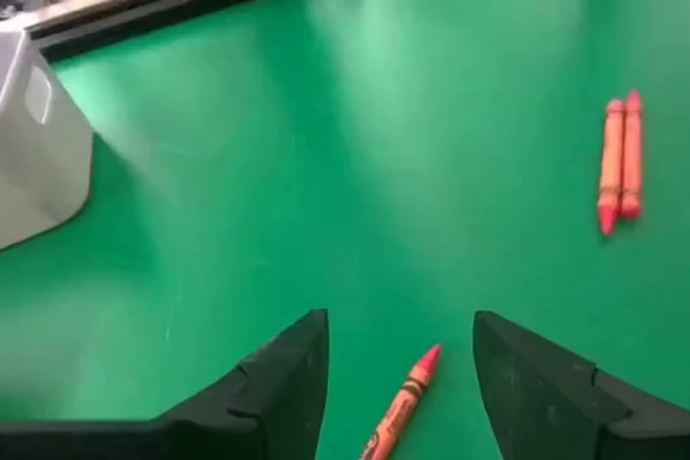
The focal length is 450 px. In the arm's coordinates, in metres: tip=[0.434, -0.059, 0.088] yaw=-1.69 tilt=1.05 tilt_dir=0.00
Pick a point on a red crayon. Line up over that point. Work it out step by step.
Red crayon: at (391, 422)
Going straight down, the gripper lands at: (435, 438)
Offset right in the image: about -0.017 m
Offset up in the image: about 0.006 m
Image right, in the arm's axes = (cos(yaw), sin(yaw)) = (cos(-1.69), sin(-1.69)) = (-0.119, -0.993)
Image up, in the arm's axes = (-sin(yaw), cos(yaw)) = (0.993, -0.119)
Move = offset right * image right + offset up * image up = -0.017 * (-0.119, -0.993) + 0.006 * (0.993, -0.119) = (0.008, 0.016) m
Goal = tip + move = (0.434, -0.059) + (0.008, 0.016) = (0.442, -0.043) m
Distance to move = sqrt(0.008^2 + 0.016^2) = 0.018 m
Already lined up (within 0.02 m)? 0.018 < 0.02, so yes
